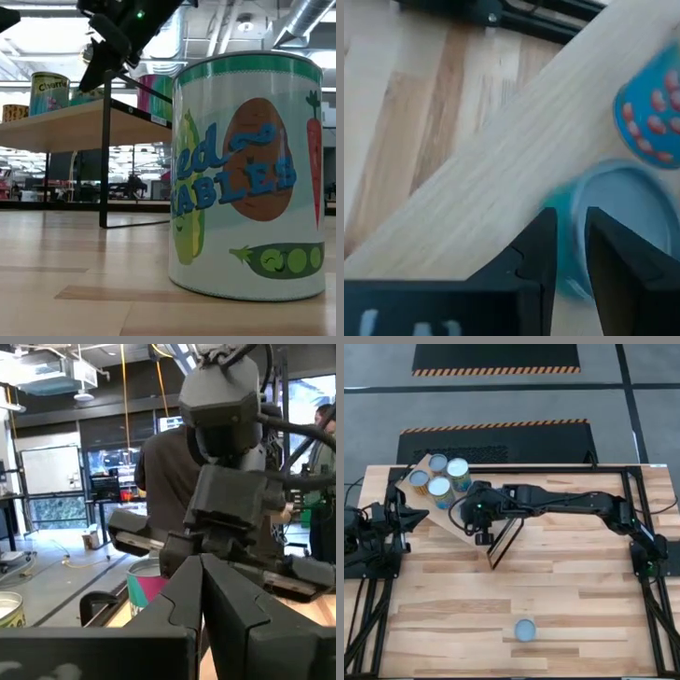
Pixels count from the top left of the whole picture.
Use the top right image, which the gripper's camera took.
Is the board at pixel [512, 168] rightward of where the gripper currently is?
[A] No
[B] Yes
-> A
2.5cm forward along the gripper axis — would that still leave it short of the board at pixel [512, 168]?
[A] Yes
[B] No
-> A
